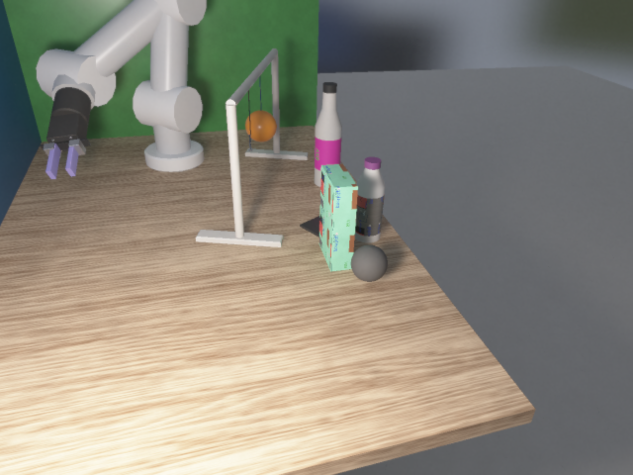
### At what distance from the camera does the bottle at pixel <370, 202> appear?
928 millimeters

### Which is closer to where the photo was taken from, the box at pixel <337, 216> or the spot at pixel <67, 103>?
The box at pixel <337, 216>

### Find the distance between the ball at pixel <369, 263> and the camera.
826 millimeters

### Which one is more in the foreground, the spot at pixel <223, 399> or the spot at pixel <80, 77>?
The spot at pixel <223, 399>

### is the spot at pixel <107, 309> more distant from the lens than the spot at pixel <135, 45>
No

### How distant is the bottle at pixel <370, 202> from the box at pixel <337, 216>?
118 millimeters

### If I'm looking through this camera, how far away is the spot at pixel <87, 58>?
1082 millimeters

